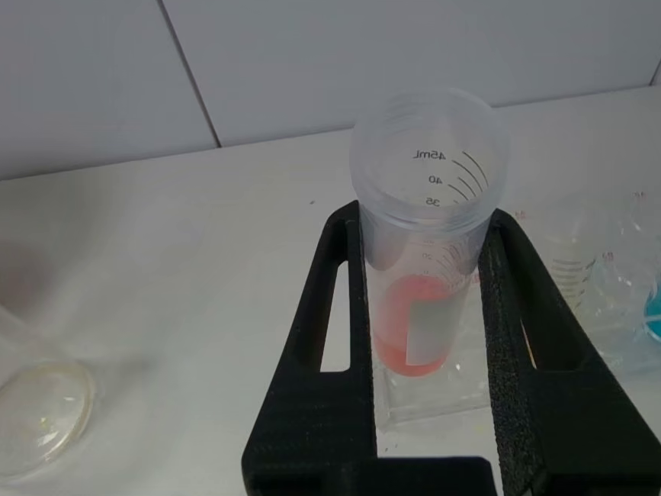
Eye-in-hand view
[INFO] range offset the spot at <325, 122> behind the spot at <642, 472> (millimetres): 375
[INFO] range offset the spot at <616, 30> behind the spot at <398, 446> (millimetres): 99
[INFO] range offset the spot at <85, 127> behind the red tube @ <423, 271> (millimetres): 306
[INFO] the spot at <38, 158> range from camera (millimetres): 442
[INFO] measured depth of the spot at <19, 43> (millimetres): 356
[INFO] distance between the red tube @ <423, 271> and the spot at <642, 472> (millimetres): 61
